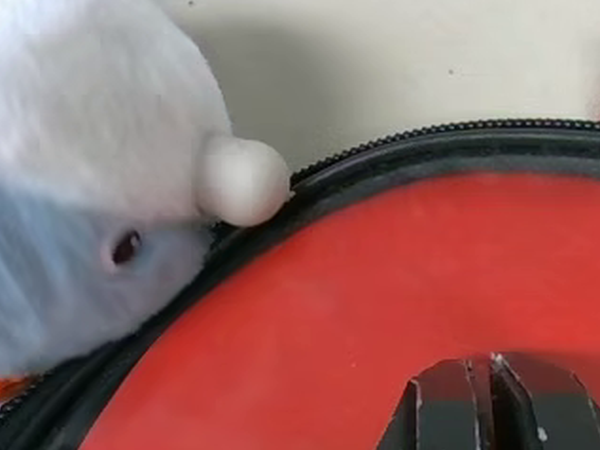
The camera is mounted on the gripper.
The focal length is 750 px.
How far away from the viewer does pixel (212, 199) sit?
It's 12.1 cm away.

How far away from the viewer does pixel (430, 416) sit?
It's 7.7 cm away.

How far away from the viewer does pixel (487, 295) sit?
It's 11.2 cm away.

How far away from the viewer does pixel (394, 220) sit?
It's 12.3 cm away.

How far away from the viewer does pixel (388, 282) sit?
It's 11.7 cm away.

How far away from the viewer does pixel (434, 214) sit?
It's 12.2 cm away.

